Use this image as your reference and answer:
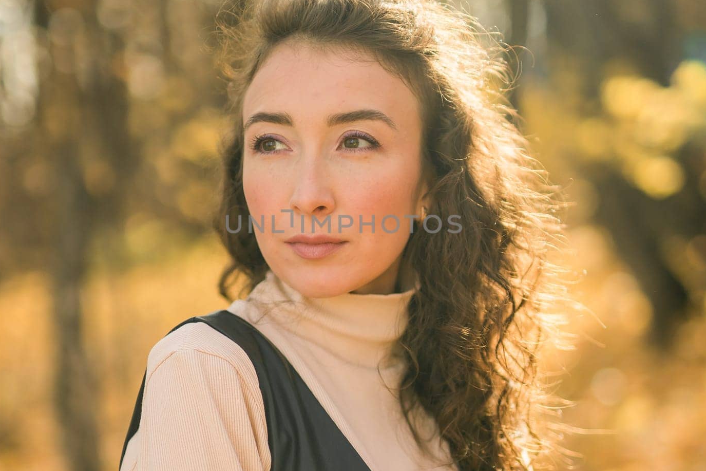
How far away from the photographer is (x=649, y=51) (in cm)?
602

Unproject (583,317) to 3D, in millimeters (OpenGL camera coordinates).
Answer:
(2386, -851, -7125)

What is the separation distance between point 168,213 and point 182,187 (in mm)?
2056

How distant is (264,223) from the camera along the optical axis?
1.61 metres

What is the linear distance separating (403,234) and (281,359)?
44 cm

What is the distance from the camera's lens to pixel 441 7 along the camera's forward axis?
6.79 ft

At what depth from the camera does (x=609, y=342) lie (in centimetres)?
687

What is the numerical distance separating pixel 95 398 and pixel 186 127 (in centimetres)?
160

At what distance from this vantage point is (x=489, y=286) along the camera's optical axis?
1.90 metres

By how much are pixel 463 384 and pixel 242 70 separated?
3.67ft

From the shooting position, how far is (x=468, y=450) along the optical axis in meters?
1.80

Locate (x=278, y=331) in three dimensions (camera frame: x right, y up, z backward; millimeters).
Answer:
(-179, -229, -1628)

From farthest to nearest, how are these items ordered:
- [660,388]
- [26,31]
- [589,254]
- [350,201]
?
[589,254] > [660,388] > [26,31] > [350,201]

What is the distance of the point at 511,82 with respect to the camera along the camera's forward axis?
2354mm

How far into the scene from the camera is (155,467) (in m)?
1.32

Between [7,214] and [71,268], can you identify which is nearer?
[71,268]

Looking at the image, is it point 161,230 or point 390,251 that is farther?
point 161,230

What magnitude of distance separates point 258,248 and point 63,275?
69.2 inches

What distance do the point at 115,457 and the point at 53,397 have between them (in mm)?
1613

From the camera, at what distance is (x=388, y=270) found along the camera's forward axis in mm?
1921

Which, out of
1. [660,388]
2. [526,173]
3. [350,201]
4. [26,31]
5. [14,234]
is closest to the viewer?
[350,201]

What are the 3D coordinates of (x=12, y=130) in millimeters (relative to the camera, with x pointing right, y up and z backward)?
(-2222, 683, -4389)

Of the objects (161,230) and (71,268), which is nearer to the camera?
(71,268)
